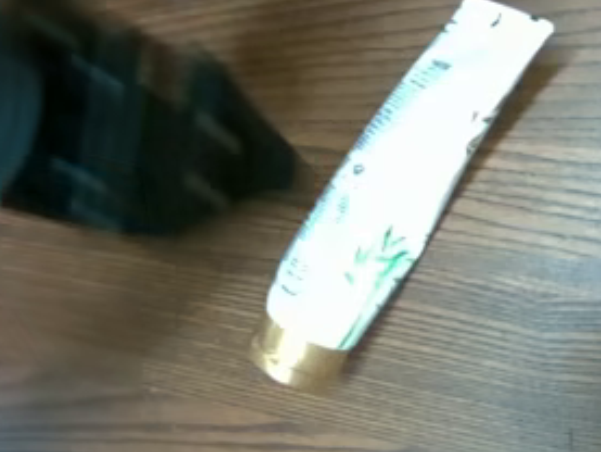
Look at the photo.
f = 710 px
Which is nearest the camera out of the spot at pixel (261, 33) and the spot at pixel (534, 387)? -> spot at pixel (534, 387)
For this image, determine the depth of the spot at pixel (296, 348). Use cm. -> 35
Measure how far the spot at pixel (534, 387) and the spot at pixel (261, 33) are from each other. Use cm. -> 25
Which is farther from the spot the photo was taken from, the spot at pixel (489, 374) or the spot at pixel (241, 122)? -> spot at pixel (489, 374)
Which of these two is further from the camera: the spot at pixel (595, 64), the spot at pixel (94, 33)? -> spot at pixel (595, 64)
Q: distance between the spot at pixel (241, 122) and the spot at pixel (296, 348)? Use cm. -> 13
